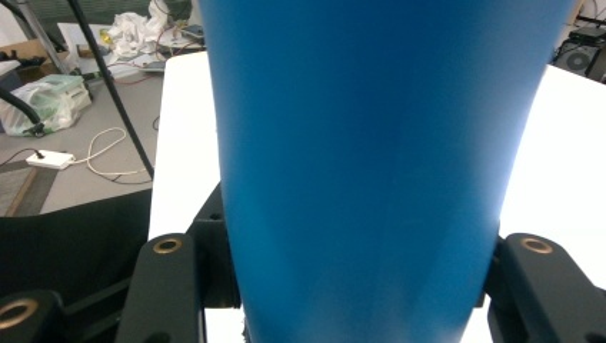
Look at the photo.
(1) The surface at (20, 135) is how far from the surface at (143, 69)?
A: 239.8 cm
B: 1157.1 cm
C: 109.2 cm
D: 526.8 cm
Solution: C
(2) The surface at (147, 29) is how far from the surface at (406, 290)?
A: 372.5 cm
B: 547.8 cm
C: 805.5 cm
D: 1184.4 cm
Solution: A
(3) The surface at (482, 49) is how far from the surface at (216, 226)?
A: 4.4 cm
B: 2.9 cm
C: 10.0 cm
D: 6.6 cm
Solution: D
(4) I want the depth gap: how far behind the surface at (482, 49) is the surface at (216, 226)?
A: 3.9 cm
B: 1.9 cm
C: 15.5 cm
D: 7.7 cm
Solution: A
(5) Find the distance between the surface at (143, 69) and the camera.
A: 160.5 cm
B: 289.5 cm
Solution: B
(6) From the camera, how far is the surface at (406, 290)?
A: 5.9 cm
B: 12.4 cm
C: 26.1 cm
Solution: A
